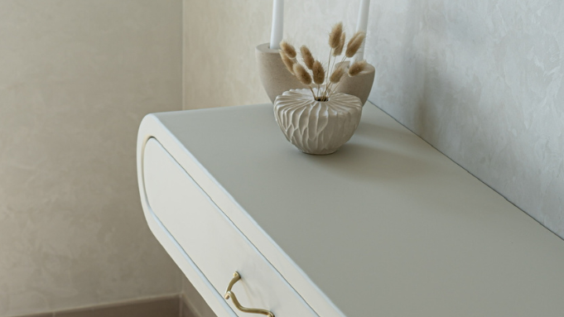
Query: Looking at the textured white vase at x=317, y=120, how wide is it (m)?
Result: 0.11 meters
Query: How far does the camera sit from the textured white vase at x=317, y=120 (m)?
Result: 1.86 meters
